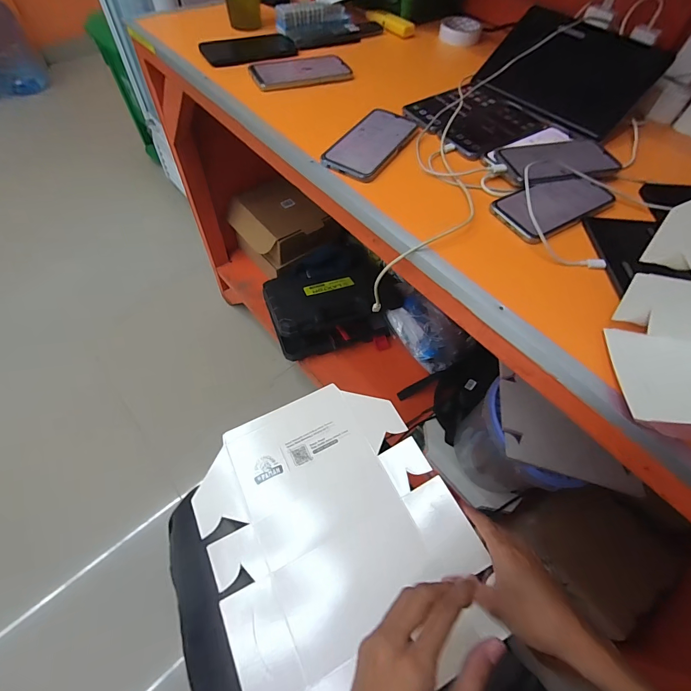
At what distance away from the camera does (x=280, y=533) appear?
1.451ft

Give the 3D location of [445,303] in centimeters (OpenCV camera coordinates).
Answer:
(11.9, -5.0, 43.4)

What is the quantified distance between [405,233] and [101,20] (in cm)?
165.9

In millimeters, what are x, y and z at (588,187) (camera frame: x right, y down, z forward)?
(331, -215, 495)

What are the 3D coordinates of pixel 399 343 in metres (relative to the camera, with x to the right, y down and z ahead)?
(0.165, -0.007, 1.108)

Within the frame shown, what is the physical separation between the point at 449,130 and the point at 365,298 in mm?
602

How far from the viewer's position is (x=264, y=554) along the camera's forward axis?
16.91 inches

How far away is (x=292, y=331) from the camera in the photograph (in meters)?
0.96

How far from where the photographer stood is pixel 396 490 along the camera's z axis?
1.519 ft

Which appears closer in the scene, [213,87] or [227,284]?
[213,87]

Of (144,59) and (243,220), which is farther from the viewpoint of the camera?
(243,220)

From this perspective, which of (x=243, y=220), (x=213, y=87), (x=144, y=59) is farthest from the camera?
(x=243, y=220)

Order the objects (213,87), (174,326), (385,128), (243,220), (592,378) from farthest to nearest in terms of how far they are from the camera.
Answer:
(174,326), (243,220), (213,87), (385,128), (592,378)

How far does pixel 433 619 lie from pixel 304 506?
23.3 centimetres

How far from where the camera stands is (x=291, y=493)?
46.4 centimetres

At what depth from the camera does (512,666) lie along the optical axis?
39.1cm

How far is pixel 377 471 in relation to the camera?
476mm

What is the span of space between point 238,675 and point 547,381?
0.43 meters

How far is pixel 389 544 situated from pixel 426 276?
326 millimetres

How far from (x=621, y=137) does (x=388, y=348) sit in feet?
2.30

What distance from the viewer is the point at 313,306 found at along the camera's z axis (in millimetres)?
1067

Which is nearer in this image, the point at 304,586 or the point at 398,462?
the point at 304,586

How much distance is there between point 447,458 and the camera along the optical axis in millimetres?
903
